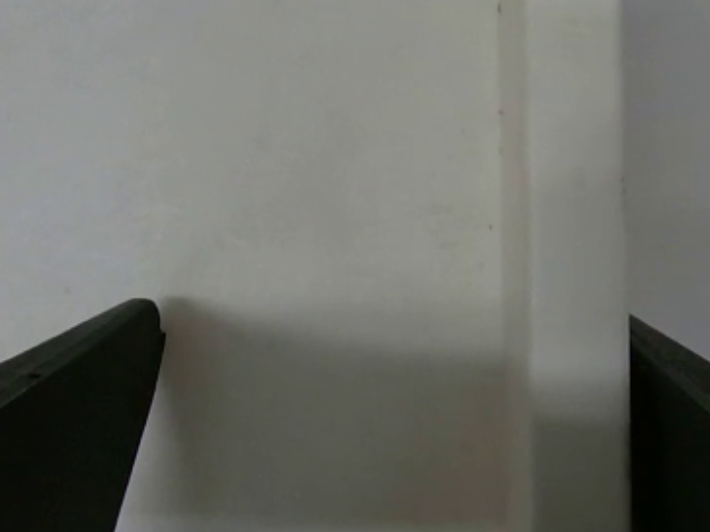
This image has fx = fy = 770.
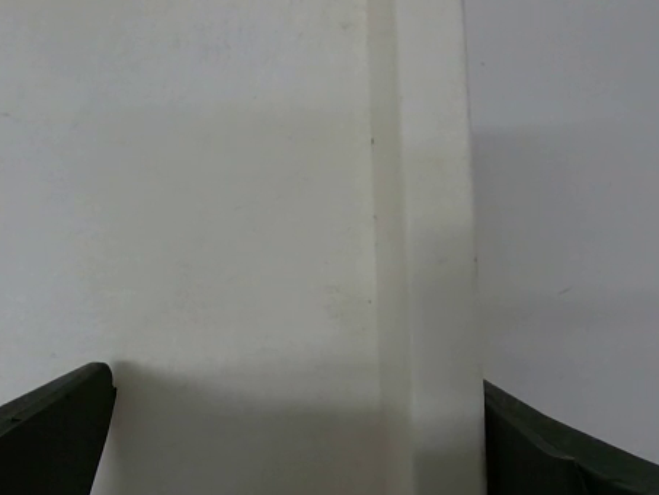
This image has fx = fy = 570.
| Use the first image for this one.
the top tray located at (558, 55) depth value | 4.6 in |
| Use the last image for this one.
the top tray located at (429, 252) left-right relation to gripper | Right |
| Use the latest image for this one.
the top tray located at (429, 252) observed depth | 4.5 in |
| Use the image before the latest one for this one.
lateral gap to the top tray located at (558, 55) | 1.2 in to the right |
